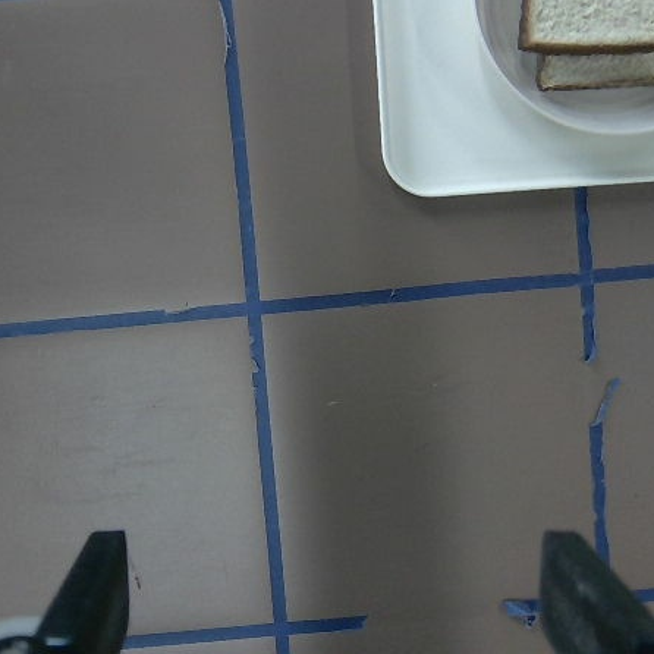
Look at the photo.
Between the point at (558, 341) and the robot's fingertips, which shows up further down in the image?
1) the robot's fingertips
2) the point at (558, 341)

1

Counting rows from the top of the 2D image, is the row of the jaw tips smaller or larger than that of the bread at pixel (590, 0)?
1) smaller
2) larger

2

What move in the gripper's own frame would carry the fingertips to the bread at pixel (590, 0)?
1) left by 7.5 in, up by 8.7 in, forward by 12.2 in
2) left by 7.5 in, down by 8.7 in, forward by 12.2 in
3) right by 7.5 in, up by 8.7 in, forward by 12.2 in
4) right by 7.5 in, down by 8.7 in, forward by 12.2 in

3

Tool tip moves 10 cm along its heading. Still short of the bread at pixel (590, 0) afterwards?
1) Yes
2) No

1

